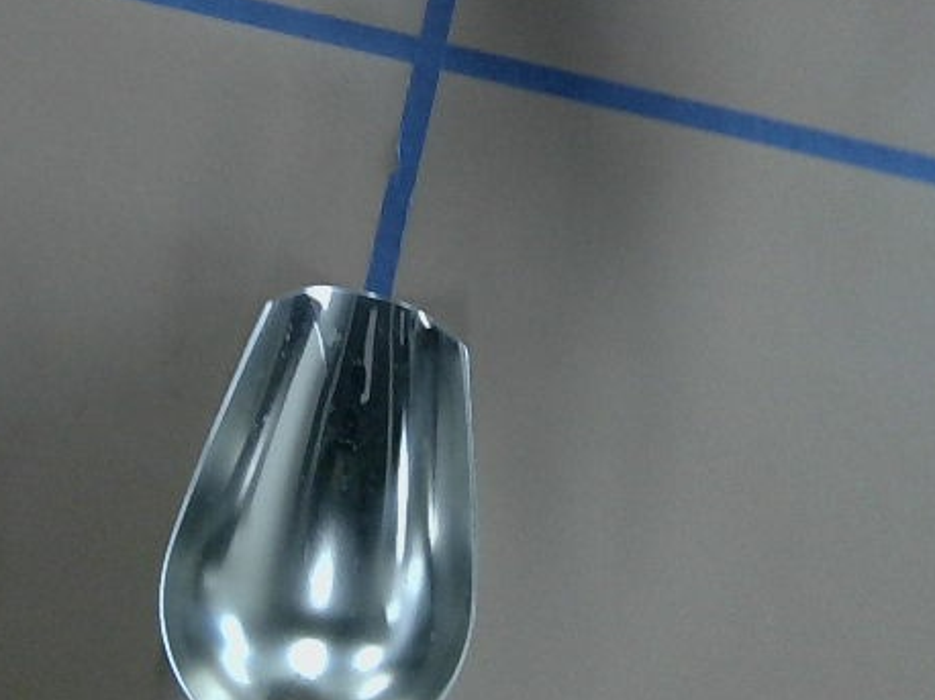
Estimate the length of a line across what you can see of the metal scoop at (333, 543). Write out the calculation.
Real size: about 10.0 cm
Edge pixels: (169, 540), (471, 547)
Apparent size = sqrt((471 - 169)^2 + (547 - 540)^2) = 302 px
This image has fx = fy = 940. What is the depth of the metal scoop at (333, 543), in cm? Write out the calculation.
Distance from the camera = focal length * real size / apparent size = 940 * 10.0 / 302 = 31.1 cm
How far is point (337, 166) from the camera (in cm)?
33.9
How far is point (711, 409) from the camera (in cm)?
33.9
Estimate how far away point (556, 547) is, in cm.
33.4
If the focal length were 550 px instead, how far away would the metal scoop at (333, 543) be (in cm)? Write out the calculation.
Distance from the camera = focal length * real size / apparent size = 550 * 10.0 / 302 = 18.2 cm
